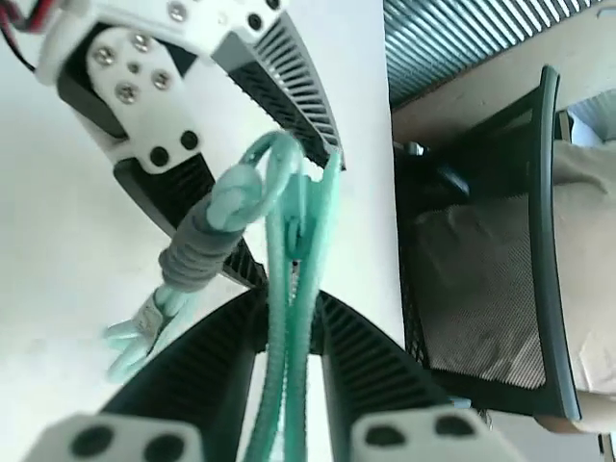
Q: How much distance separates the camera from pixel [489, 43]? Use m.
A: 1.105 metres from the camera.
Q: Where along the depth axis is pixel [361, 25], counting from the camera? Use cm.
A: About 59.2 centimetres from the camera.
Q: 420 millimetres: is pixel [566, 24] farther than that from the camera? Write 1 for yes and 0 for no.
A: 1
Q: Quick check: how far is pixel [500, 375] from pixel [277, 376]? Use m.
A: Best guess: 0.676 metres.
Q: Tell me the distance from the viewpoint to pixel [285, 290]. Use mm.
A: Looks like 118 millimetres.
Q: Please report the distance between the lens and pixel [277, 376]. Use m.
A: Somewhere near 0.113 metres.
